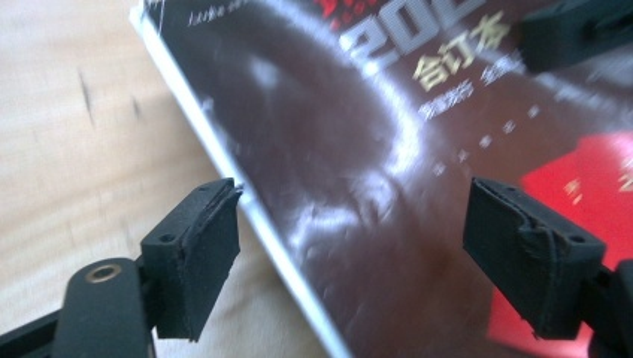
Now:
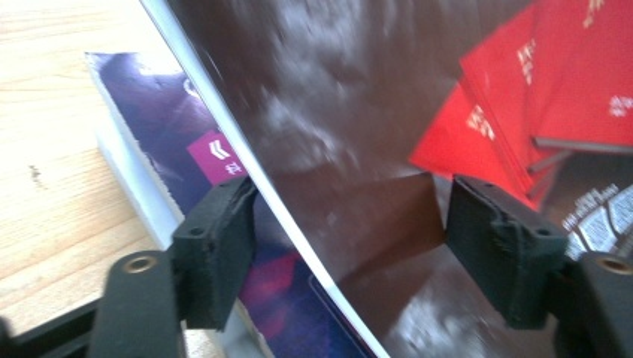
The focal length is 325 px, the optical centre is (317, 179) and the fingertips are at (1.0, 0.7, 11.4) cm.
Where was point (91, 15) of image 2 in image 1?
out of view
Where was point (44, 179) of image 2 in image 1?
[143, 113]
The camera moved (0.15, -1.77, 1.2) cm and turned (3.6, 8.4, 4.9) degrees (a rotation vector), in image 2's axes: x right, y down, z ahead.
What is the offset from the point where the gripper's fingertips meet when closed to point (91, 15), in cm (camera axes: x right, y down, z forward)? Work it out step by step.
Match in image 1: out of view, so can't triangulate
Depth by eye ≈ 21.5 cm
Right of the camera ≈ -15.1 cm
Down from the camera ≈ -11.0 cm
Offset = (right, down, depth) − fingertips = (-15.1, -11.0, 21.5) − (1.0, 0.7, 11.4) = (-16.1, -11.7, 10.1) cm
Is that point where the fingertips would close? no
